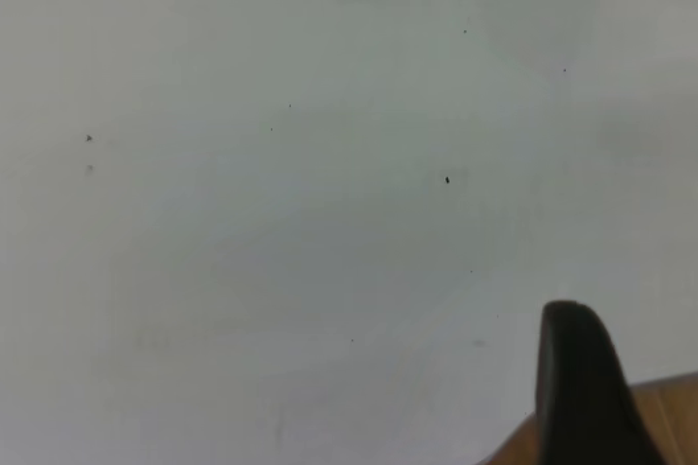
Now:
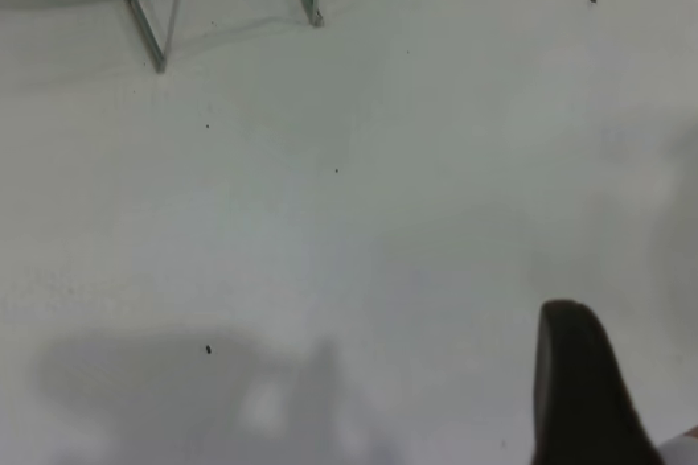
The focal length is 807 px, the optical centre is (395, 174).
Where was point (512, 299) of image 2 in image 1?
[688, 169]
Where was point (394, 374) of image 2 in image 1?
[587, 211]
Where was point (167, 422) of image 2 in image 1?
[415, 220]
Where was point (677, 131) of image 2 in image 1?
out of view
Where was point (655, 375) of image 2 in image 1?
out of view
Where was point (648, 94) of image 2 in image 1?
out of view
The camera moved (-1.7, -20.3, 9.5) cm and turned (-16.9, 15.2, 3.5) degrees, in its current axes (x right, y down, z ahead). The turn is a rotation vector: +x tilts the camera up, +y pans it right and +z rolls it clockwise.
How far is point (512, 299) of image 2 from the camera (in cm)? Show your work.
In image 1: (688, 169)
Lens distortion: small
Without the rotation = (688, 169) rotated by (16.9, -15.2, -3.5) degrees = (461, -82)
Parallax in y = -82 - 299 = -381 px
Pixels from centre = -82 - 174 = -256 px
Depth = (focal length * move down - pixels from centre * move ahead) / parallax = (807 * (-20.3) - (-256) * 9.5) / (-381) = (-16382.1 - (-2432)) / (-381) = -13950.1 / (-381) = 36.6 cm
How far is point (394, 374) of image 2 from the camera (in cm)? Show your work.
In image 1: (587, 211)
Lens distortion: small
Without the rotation = (587, 211) rotated by (16.9, -15.2, -3.5) degrees = (365, -36)
Parallax in y = -36 - 374 = -410 px
Pixels from centre = -36 - 174 = -210 px
Depth = (focal length * move down - pixels from centre * move ahead) / parallax = (807 * (-20.3) - (-210) * 9.5) / (-410) = (-16382.1 - (-1995)) / (-410) = -14387.1 / (-410) = 35.1 cm
